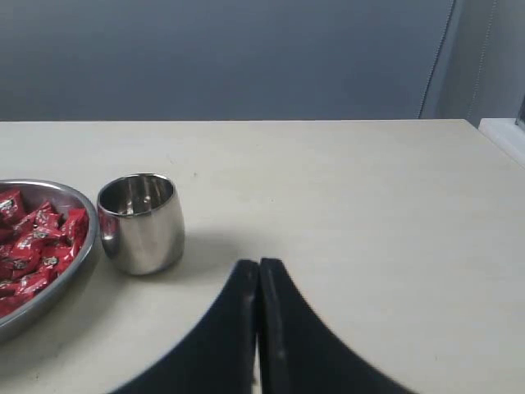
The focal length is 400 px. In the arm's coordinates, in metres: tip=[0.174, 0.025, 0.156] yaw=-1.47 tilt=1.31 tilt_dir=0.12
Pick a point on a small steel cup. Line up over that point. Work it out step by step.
Small steel cup: pixel (141, 221)
Where the gripper would land: below the picture
Gap right in the picture ≈ -0.099 m
Gap up in the picture ≈ 0.173 m
Picture right, in the arm's axes = (cos(yaw), sin(yaw)) = (cos(-1.47), sin(-1.47)) = (0.101, -0.995)
Picture up, in the arm's axes = (-sin(yaw), cos(yaw)) = (0.995, 0.101)
Move = gap right * picture right + gap up * picture up = -0.099 * (0.101, -0.995) + 0.173 * (0.995, 0.101) = (0.162, 0.116) m
Goal = tip + move = (0.174, 0.025) + (0.162, 0.116) = (0.336, 0.141) m
Distance to move = sqrt(0.162^2 + 0.116^2) = 0.199 m
Already lined up (within 0.02 m)? 0.199 >= 0.02, so no
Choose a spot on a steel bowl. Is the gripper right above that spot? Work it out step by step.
Steel bowl: pixel (62, 196)
Where the gripper would land: below the picture
Gap right in the picture ≈ -0.213 m
Gap up in the picture ≈ 0.264 m
Picture right, in the arm's axes = (cos(yaw), sin(yaw)) = (cos(-1.47), sin(-1.47)) = (0.101, -0.995)
Picture up, in the arm's axes = (-sin(yaw), cos(yaw)) = (0.995, 0.101)
Move = gap right * picture right + gap up * picture up = -0.213 * (0.101, -0.995) + 0.264 * (0.995, 0.101) = (0.241, 0.239) m
Goal = tip + move = (0.174, 0.025) + (0.241, 0.239) = (0.415, 0.264) m
Distance to move = sqrt(0.241^2 + 0.239^2) = 0.339 m
Lined up (within 0.02 m)? 0.339 >= 0.02, so no
